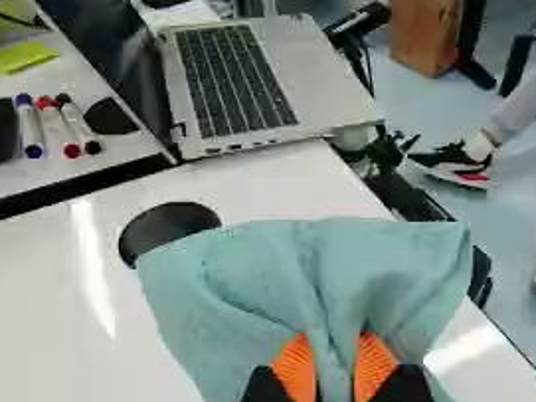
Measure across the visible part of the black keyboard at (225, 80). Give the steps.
Real size ≈ 9.9 cm
Edges: (191, 89), (269, 70)
Size in the image = sqrt((269 - 191)^2 + (89 - 70)^2) = 80 px
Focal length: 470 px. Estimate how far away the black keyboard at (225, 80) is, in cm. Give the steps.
Distance = focal length * real size / size in the image = 470 * 9.9 / 80 = 58.2 cm
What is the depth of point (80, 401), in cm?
31.5
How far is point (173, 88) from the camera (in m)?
0.55
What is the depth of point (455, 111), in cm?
198.3
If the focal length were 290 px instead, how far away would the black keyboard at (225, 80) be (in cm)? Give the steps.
Distance = focal length * real size / size in the image = 290 * 9.9 / 80 = 35.9 cm
